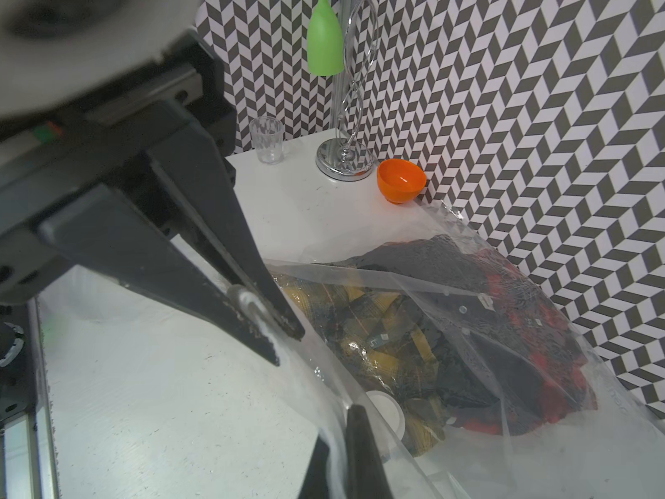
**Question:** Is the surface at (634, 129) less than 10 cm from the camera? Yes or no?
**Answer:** no

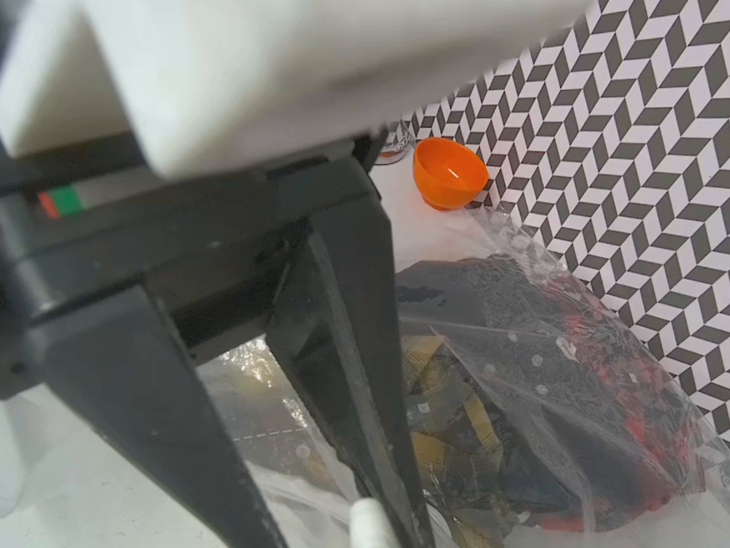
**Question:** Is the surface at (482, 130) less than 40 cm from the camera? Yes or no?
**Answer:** no

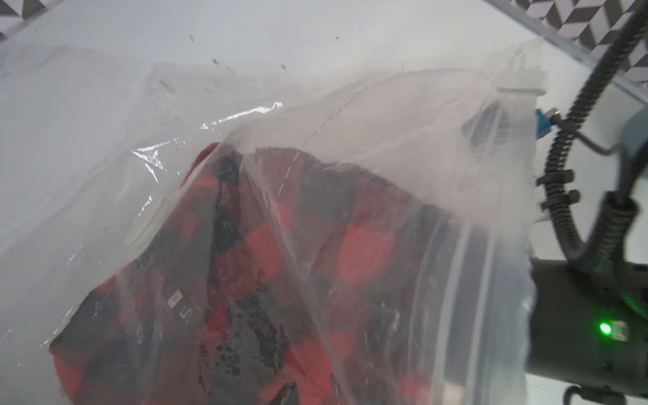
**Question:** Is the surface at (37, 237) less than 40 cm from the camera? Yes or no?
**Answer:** yes

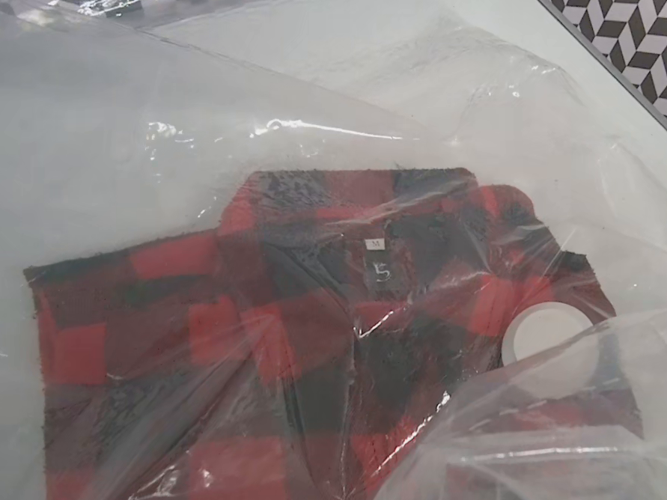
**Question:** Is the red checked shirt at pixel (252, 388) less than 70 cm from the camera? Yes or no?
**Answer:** yes

